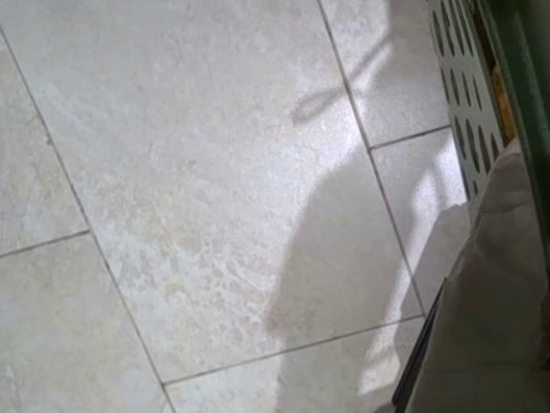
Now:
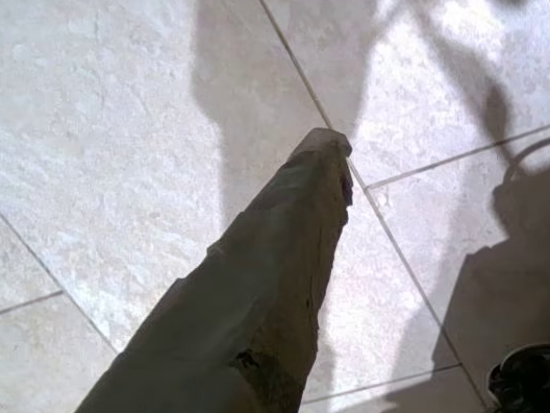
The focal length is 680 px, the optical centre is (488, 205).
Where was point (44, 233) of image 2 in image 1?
[90, 173]
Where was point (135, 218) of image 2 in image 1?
[175, 165]
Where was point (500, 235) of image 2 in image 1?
[473, 199]
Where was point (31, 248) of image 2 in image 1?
[74, 188]
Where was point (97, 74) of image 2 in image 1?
[177, 42]
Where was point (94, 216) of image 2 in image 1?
[139, 161]
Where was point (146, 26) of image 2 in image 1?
[226, 10]
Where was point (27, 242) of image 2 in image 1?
[73, 181]
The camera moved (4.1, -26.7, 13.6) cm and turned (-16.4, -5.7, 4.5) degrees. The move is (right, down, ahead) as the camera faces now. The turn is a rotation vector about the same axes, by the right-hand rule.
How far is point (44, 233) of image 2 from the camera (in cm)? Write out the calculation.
Same point in image 1: (90, 173)
Lens distortion: small
With the camera's turn undone = (90, 173) rotated by (16.4, 5.7, -4.5) degrees = (151, 6)
Disparity in y = 6 - 233 = -227 px
Pixels from centre = 6 - 205 = -199 px
Depth = (focal length · move down - pixels from centre · move ahead) / disparity = (680 · (-26.7) - (-199) · 13.6) / (-227) = (-18156 - (-2706.4)) / (-227) = -15449.6 / (-227) = 68.1 cm
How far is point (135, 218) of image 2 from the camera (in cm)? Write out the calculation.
Same point in image 1: (175, 165)
Lens distortion: small
With the camera's turn undone = (175, 165) rotated by (16.4, 5.7, -4.5) degrees = (230, -10)
Disparity in y = -10 - 218 = -228 px
Pixels from centre = -10 - 205 = -215 px
Depth = (focal length · move down - pixels from centre · move ahead) / disparity = (680 · (-26.7) - (-215) · 13.6) / (-228) = (-18156 - (-2924)) / (-228) = -15232 / (-228) = 66.8 cm
